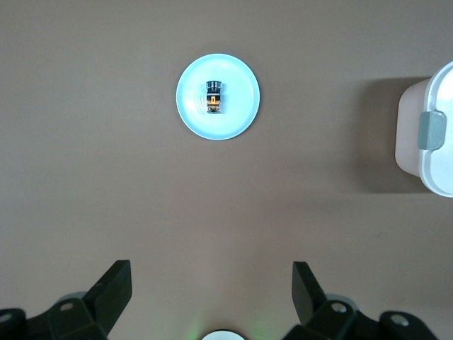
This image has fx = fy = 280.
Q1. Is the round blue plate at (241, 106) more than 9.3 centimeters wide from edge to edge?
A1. Yes

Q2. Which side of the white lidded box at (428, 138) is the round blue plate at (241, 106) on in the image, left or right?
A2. Left

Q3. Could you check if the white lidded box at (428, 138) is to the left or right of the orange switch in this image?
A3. Right

